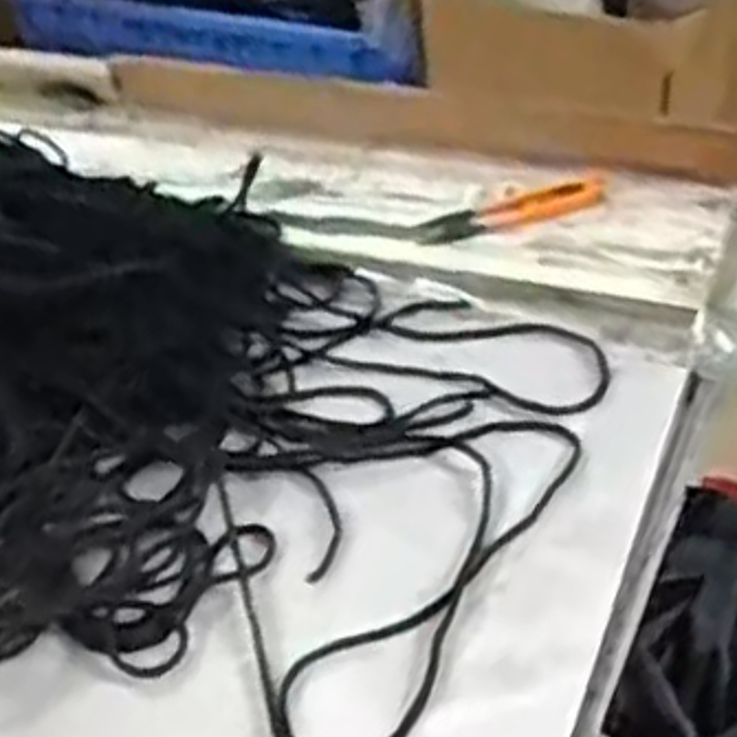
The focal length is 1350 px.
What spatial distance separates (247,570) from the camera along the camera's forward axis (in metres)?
0.527

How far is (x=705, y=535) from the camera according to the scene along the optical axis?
100.9 cm

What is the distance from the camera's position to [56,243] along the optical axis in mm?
629

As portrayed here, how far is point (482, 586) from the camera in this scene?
51.6cm

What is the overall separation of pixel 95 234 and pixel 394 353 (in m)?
0.151

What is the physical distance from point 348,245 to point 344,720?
0.277m

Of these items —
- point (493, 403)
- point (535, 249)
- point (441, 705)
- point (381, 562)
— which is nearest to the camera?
point (441, 705)

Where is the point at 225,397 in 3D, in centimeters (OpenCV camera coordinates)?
(-6.3, 1.3, 60.1)

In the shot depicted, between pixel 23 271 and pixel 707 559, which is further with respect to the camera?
pixel 707 559

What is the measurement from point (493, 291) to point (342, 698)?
23.9cm

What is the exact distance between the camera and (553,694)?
475 millimetres

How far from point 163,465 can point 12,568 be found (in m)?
0.075

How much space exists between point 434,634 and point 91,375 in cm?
19.6

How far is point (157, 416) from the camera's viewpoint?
585 millimetres

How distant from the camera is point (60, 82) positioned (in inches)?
32.06

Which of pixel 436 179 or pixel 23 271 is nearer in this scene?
pixel 23 271

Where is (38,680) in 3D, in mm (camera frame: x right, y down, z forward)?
(-121, 114, 499)

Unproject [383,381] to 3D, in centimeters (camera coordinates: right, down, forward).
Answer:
(0.7, 0.6, 61.4)

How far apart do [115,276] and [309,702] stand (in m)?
0.239

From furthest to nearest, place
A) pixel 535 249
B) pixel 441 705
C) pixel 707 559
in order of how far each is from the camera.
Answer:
pixel 707 559, pixel 535 249, pixel 441 705

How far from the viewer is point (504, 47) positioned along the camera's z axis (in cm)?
153.0

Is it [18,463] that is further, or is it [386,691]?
[18,463]

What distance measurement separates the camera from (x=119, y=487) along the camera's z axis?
1.853 ft
